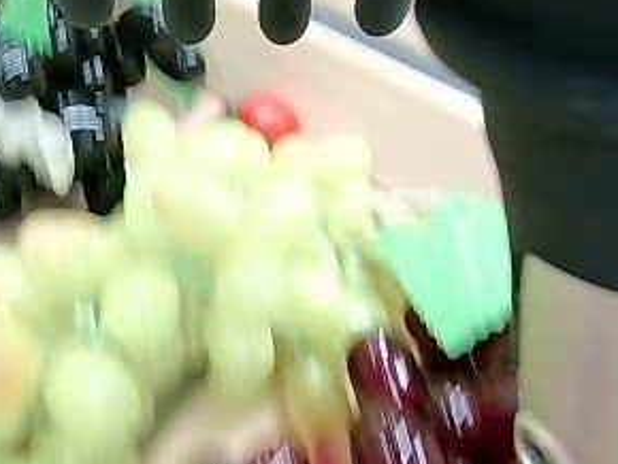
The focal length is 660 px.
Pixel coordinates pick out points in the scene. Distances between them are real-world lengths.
The distance from the point at [205, 252] to the point at [222, 330] is 0.025 m.
Of the two, the point at [584, 43] and the point at [173, 388], the farther is the point at [173, 388].
The point at [163, 379] is more remote from the camera than the point at [578, 171] by 0.131 m.
In this photo, of the point at [205, 252] and the point at [489, 133], the one closer to the camera is the point at [489, 133].
From where the picture was taken, the point at [222, 330] is about 0.197 m away.
The distance separating the point at [173, 388] and the point at [489, 133] is roughly 0.153 m.
Going straight from the point at [584, 43] to the point at [163, 379] covers 0.163 m.
